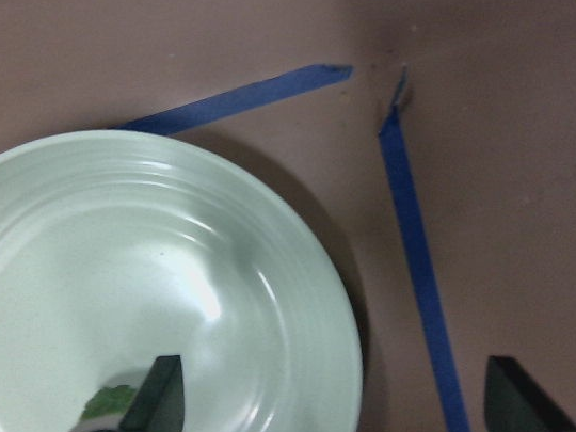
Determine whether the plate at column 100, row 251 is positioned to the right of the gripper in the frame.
No.
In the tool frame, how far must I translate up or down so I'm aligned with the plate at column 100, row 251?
Up 1.3 inches.
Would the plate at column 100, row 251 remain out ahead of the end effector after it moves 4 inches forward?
No.
